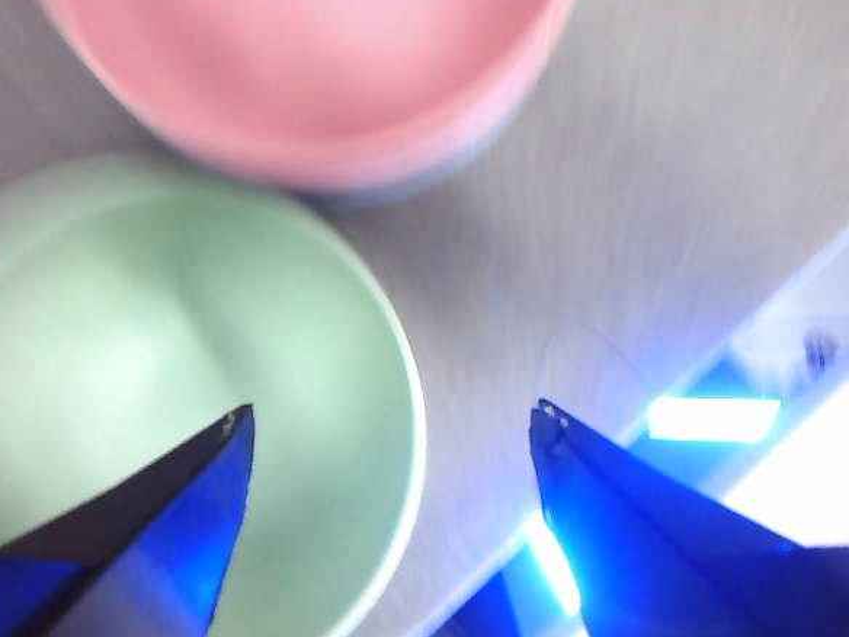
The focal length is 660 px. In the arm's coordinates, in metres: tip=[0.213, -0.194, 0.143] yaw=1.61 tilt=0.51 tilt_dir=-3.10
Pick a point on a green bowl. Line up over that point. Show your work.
Green bowl: pixel (127, 297)
Where the gripper would land: (395, 413)
Gap right in the image ≈ -0.096 m
Gap up in the image ≈ 0.041 m
Image right, in the arm's axes = (cos(yaw), sin(yaw)) = (cos(1.61), sin(1.61)) = (-0.039, 0.999)
Image up, in the arm's axes = (-sin(yaw), cos(yaw)) = (-0.999, -0.039)
Move = gap right · image right + gap up · image up = -0.096 · (-0.039, 0.999) + 0.041 · (-0.999, -0.039) = (-0.037, -0.098) m
New position = tip + move = (0.213, -0.194) + (-0.037, -0.098) = (0.176, -0.292) m
Distance to move = √((-0.037)² + (-0.098)²) = 0.105 m
Lined up before the move (within 0.02 m)? 0.105 ≥ 0.02, so no
